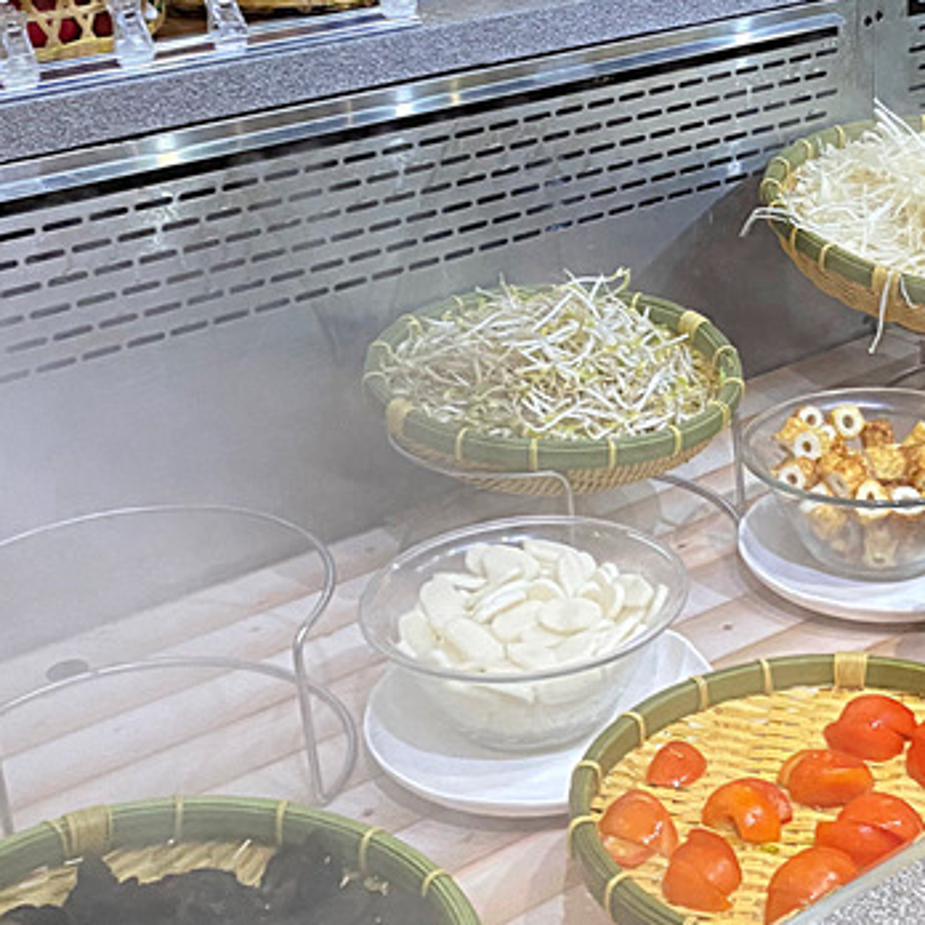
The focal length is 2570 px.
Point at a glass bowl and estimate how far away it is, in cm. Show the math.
Location: (532, 689)
Opposite edges: (370, 644), (676, 623)
Span in the image = √((676 − 370)² + (644 − 623)²) = 307 px
Actual span ≈ 22.4 cm
Depth = focal length × actual span / span in the image = 2570 × 22.4 / 307 = 187.5 cm
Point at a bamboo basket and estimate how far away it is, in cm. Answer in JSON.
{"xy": [753, 745], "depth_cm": 188.4}
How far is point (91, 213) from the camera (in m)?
2.093
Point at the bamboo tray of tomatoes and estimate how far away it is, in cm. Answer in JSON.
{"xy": [780, 788], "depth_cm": 181.6}
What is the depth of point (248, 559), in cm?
196.3
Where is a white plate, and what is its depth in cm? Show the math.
Location: (479, 766)
Opposite edges: (381, 769), (711, 671)
Span in the image = √((711 − 381)² + (769 − 671)²) = 344 px
Actual span ≈ 24.4 cm
Depth = focal length × actual span / span in the image = 2570 × 24.4 / 344 = 182.3 cm
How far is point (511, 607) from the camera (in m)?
1.950
